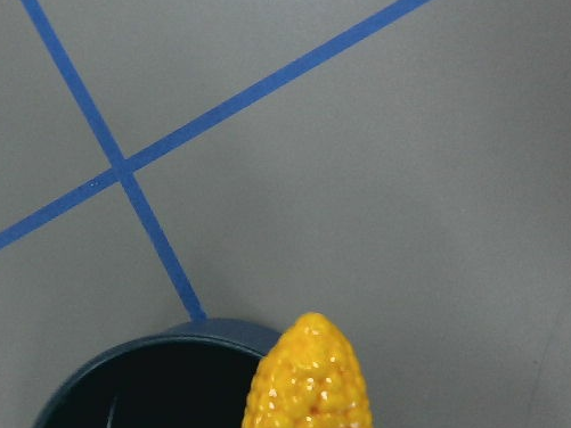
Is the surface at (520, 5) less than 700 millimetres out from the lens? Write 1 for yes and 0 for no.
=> 1
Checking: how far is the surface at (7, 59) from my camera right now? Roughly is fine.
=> 346 millimetres
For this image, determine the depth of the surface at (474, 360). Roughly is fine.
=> 315 millimetres
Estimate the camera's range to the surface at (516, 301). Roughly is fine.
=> 314 millimetres
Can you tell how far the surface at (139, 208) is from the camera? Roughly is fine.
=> 335 millimetres
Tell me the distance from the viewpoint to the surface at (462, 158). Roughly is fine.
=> 319 millimetres
